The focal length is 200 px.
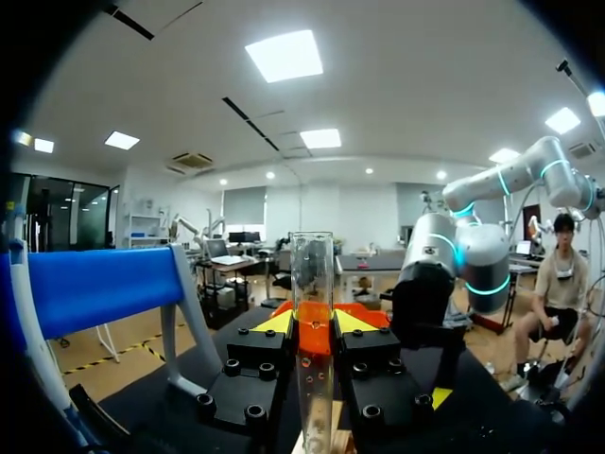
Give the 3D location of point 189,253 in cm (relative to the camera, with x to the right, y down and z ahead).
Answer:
(-194.2, 26.9, 274.0)

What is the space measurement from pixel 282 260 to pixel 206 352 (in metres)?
3.850

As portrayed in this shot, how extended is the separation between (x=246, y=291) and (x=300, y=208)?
3.325 meters

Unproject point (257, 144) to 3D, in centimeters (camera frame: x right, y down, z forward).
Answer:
(-95.7, -161.0, 313.8)

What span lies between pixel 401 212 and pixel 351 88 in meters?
3.914

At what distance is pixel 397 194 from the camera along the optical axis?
4.989 meters

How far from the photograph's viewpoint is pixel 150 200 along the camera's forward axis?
339.4 cm

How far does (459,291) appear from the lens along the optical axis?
9.903ft

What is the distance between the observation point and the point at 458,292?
117.39 inches

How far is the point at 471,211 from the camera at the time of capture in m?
0.512

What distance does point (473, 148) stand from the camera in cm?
248.0

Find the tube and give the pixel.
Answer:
(312, 284)

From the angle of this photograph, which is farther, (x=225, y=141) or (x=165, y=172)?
(x=165, y=172)

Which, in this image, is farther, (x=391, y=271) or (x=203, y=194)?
(x=203, y=194)

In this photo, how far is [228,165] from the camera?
13.305 ft

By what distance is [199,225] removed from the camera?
16.851ft

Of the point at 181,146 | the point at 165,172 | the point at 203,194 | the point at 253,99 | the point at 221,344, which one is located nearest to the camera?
the point at 221,344

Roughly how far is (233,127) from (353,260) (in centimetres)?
250.1
